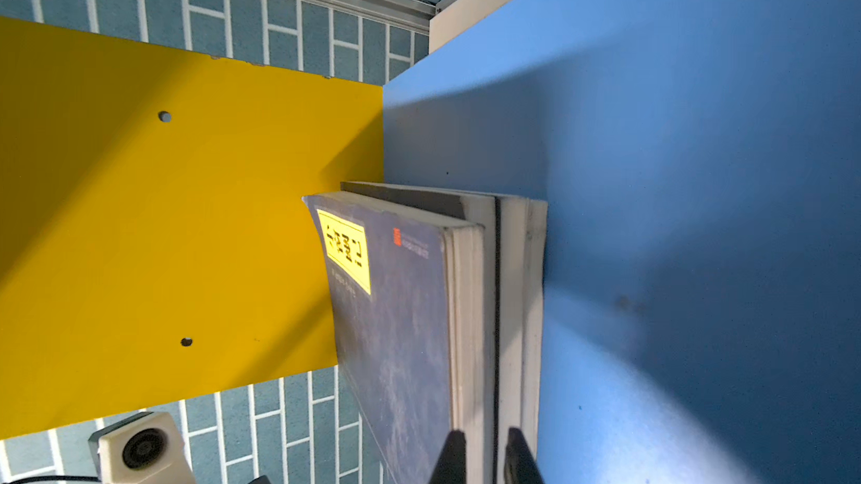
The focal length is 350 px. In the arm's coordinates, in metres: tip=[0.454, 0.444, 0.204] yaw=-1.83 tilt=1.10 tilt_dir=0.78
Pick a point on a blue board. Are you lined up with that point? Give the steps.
Blue board: at (722, 86)
Where the gripper would land if it went straight down: (581, 410)
Offset right in the picture: about 0.043 m
Offset up in the picture: about 0.082 m
Picture right, in the arm's axes = (cos(yaw), sin(yaw)) = (cos(-1.83), sin(-1.83)) = (-0.256, -0.967)
Picture up, in the arm's axes = (-sin(yaw), cos(yaw)) = (0.967, -0.256)
Move = offset right * picture right + offset up * picture up = 0.043 * (-0.256, -0.967) + 0.082 * (0.967, -0.256) = (0.068, -0.063) m
Target = tip + move = (0.454, 0.444) + (0.068, -0.063) = (0.522, 0.381) m
Length of the move = sqrt(0.068^2 + (-0.063)^2) = 0.093 m
Lined up (within 0.02 m)? 0.093 >= 0.02, so no
